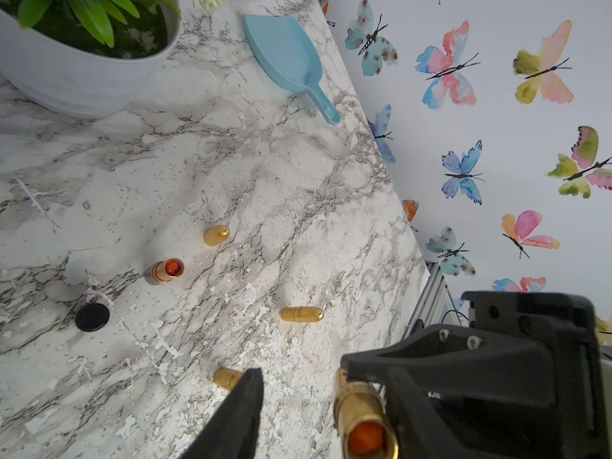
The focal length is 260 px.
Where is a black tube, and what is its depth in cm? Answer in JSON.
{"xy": [92, 316], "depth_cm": 19.4}
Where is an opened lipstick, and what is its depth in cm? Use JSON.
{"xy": [167, 270], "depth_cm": 22.1}
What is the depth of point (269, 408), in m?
0.325
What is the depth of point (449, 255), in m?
0.742
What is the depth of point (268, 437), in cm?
31.7
